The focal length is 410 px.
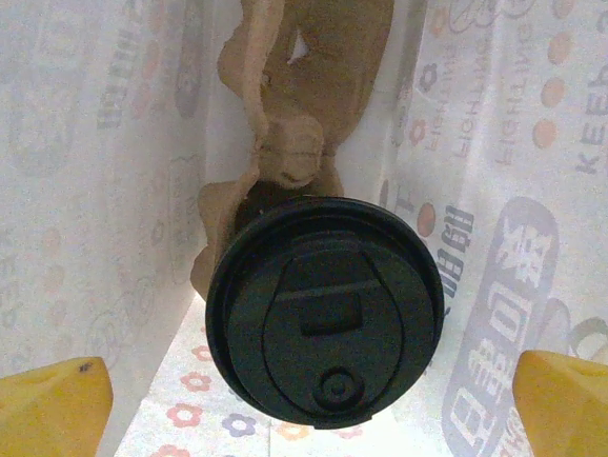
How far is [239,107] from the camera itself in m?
0.244

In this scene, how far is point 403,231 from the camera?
14.0 centimetres

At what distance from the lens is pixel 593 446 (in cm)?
7.0

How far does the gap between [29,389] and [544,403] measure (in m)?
0.101

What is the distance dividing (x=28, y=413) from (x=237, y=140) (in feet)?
0.651

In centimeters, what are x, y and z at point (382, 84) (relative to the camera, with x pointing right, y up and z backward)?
(4.6, 8.4, -23.7)

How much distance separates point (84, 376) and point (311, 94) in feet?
0.587

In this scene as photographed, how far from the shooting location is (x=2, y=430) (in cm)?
6.5

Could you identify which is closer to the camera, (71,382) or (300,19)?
(71,382)

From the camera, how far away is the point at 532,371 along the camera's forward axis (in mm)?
87

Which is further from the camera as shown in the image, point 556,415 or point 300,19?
point 300,19

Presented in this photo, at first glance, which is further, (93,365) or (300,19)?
(300,19)

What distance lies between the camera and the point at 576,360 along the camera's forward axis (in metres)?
0.084

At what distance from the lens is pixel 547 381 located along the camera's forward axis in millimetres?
82

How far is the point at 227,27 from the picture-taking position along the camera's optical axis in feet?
0.751

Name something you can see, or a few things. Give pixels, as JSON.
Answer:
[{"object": "takeout coffee", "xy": [323, 309]}]

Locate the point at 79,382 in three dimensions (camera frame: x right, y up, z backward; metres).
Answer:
(-0.046, -0.032, -0.084)
